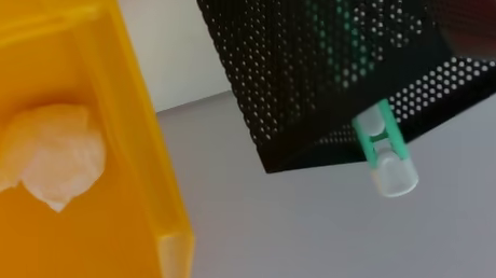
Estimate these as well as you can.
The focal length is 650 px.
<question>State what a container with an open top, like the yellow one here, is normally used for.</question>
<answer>Holding or storing things</answer>
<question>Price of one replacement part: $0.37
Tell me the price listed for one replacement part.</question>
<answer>One replacement part is listed at $0.37.</answer>
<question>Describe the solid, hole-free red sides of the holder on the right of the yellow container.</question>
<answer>The holder's sides aren't solid red; they are black and full of small holes.</answer>
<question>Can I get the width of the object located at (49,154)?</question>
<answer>~0.048 m</answer>
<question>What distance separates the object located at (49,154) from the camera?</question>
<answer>~0.304 m</answer>
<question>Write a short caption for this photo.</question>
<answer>A yellow container holding a pale crumpled item sits beside a black perforated holder on a grey surface.</answer>
